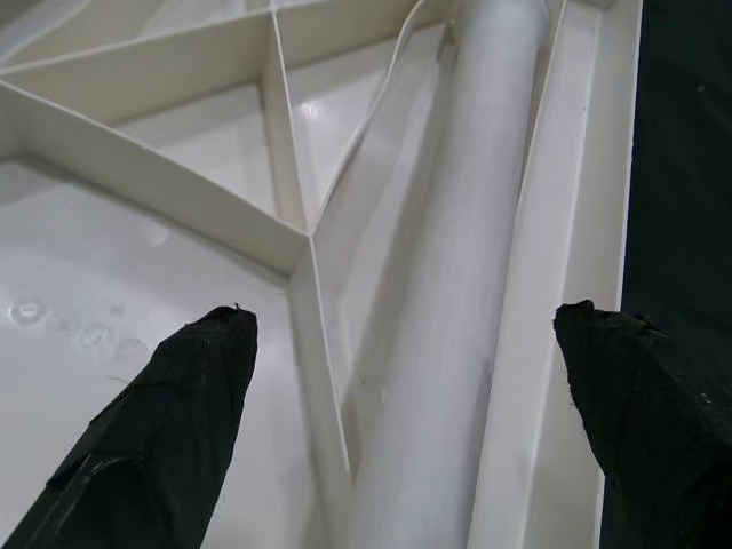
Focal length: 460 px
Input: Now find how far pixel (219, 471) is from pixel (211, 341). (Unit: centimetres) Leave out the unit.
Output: 2.3
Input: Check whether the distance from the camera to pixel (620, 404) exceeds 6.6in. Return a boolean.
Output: false
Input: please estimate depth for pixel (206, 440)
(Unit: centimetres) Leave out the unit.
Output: 7.5
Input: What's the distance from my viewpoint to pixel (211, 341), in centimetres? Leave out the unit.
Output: 8.0
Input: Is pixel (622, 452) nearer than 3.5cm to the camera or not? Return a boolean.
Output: false
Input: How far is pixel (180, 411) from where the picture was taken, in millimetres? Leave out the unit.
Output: 66
